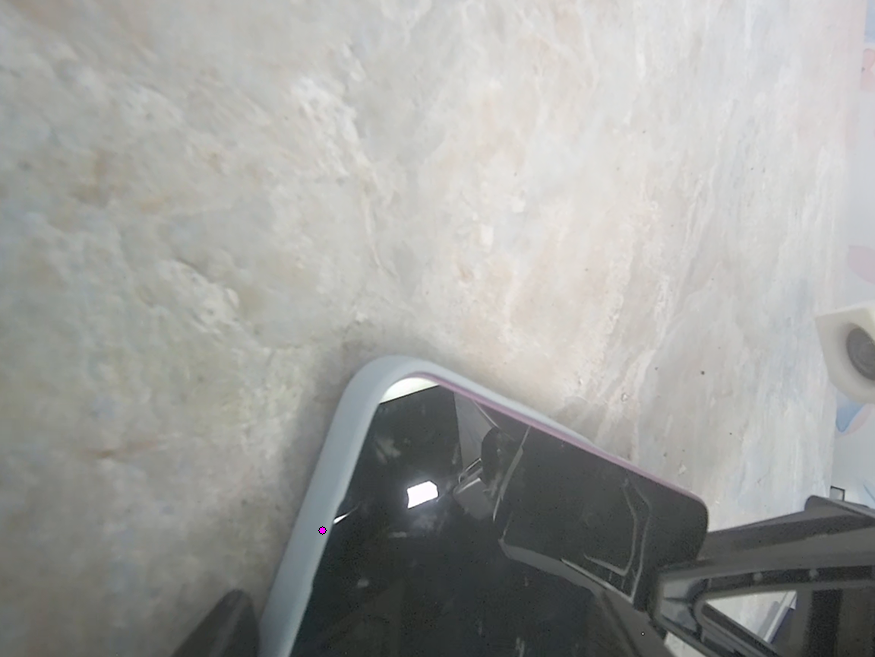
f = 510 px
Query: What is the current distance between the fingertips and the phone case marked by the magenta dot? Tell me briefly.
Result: Looks like 0.024 meters.
